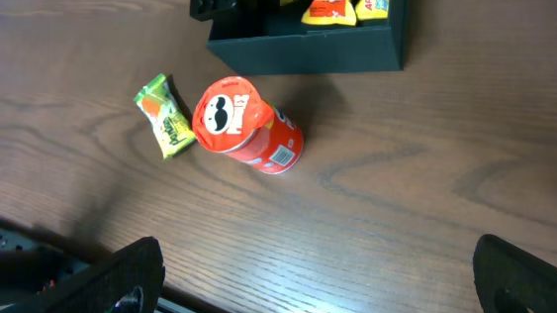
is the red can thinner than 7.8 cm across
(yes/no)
yes
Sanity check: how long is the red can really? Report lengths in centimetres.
11.3
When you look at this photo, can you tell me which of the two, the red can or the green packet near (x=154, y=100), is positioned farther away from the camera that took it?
green packet
